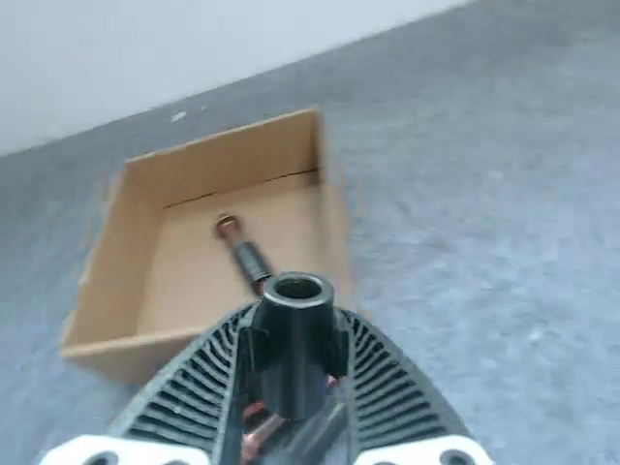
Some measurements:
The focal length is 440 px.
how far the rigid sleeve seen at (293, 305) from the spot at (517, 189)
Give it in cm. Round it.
approx. 21 centimeters

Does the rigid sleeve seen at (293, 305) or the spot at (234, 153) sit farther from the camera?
the spot at (234, 153)

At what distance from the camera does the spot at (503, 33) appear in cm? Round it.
approx. 36 centimeters

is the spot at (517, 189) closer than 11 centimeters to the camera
no

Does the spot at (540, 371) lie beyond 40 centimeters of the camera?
no

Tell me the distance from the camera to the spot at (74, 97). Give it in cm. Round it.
approx. 44 centimeters

